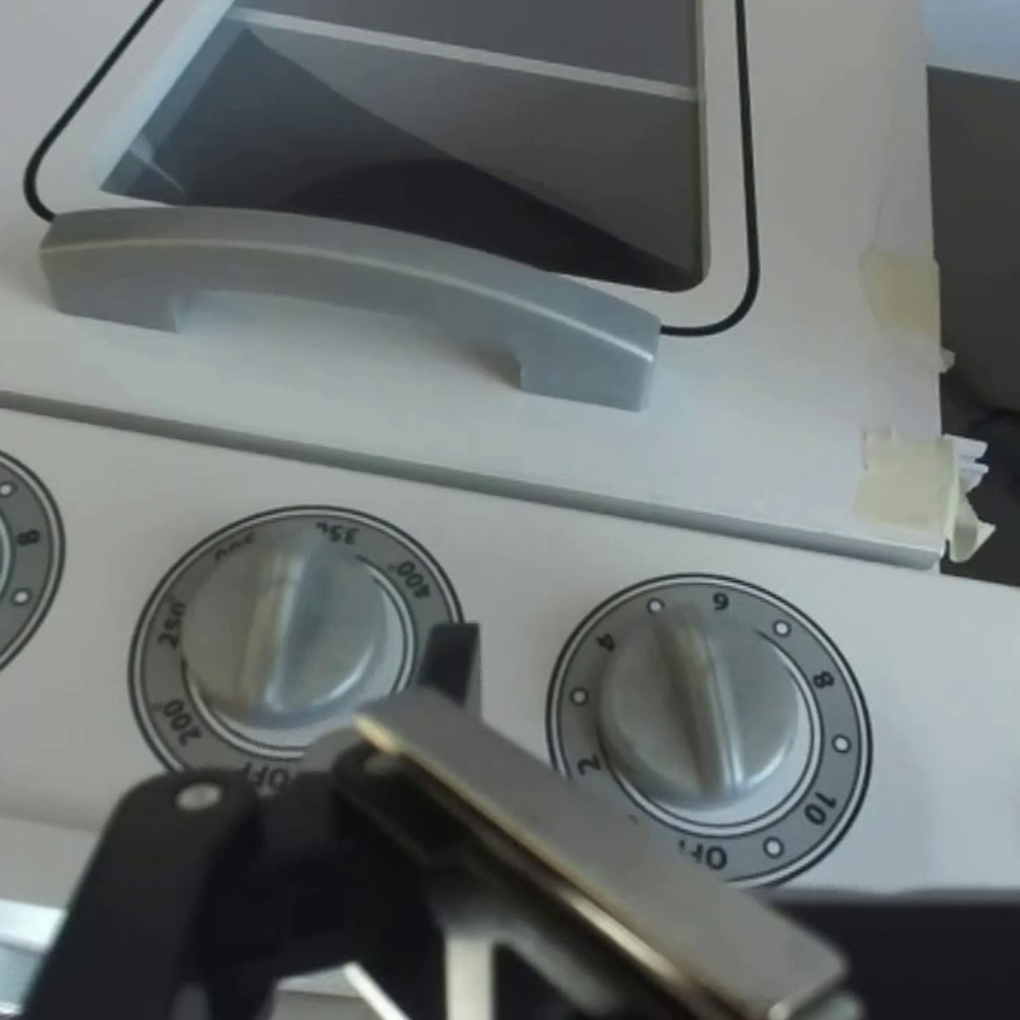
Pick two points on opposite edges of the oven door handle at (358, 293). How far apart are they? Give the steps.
Actual size ≈ 12.2 cm
Edges: (43, 240), (658, 345)
Size in the image = sqrt((658 - 43)^2 + (345 - 240)^2) = 624 px
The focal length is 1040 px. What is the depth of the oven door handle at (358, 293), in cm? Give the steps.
Depth = focal length * actual size / size in the image = 1040 * 12.2 / 624 = 20.3 cm
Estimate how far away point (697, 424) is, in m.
0.218
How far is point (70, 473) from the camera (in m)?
0.200
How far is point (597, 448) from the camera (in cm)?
21.2
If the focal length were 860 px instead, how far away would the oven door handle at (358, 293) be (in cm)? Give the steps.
Depth = focal length * actual size / size in the image = 860 * 12.2 / 624 = 16.8 cm
